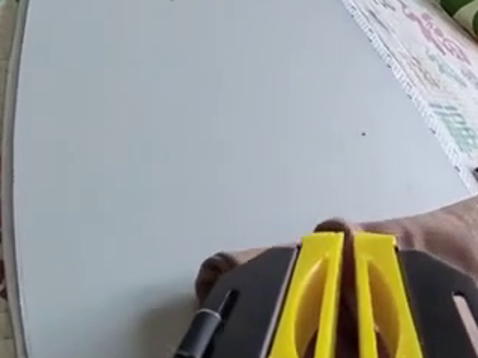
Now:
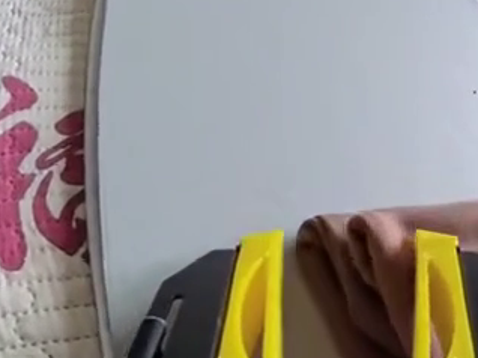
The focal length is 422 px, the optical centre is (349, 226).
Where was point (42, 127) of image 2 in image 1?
out of view
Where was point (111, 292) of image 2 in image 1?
[27, 326]
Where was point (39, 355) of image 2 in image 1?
out of view
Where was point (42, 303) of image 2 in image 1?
out of view
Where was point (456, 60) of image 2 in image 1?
[347, 105]
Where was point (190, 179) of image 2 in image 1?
[95, 223]
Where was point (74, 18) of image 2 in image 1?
out of view
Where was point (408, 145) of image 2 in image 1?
[295, 186]
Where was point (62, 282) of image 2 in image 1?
out of view
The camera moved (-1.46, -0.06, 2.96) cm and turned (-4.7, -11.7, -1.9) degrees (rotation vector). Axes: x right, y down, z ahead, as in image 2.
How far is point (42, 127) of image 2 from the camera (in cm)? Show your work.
Match in image 1: out of view, so can't triangulate
Estimated depth ≈ 18.9 cm
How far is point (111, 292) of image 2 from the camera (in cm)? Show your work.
Match in image 1: (27, 326)
Lens distortion: too large to triangulate
Estimated depth ≈ 15.5 cm
